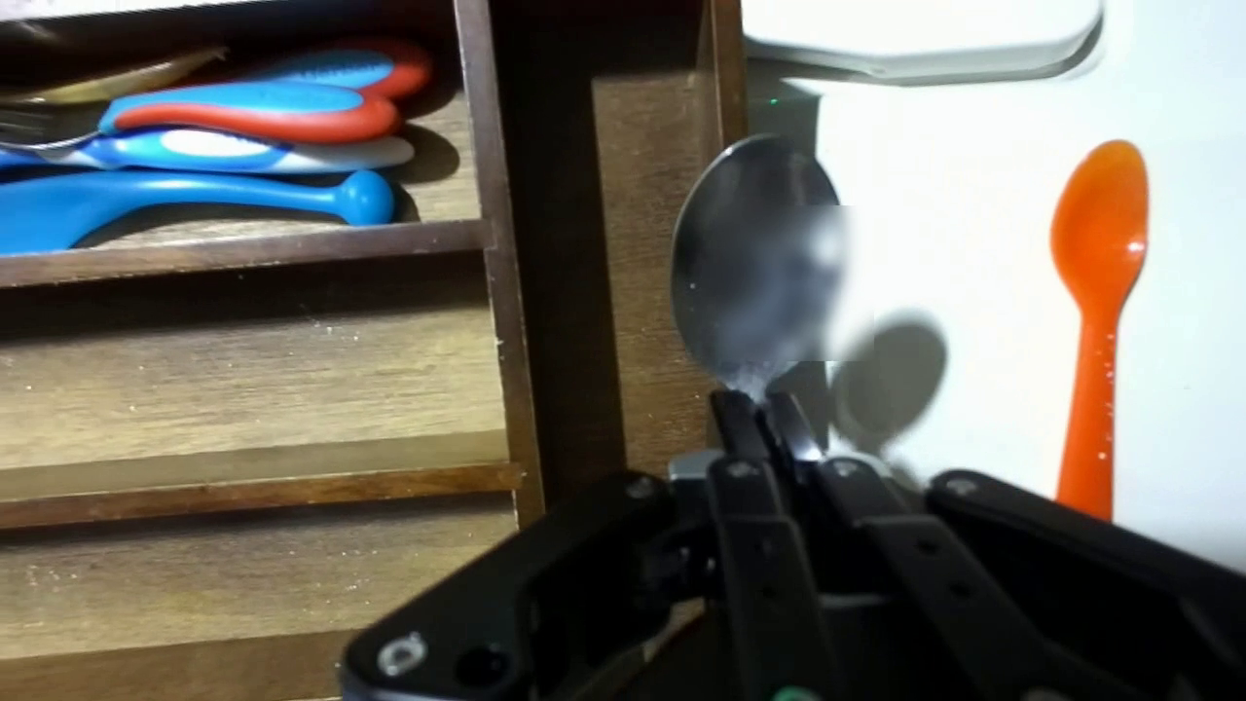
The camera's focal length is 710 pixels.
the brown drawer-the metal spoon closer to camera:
The metal spoon.
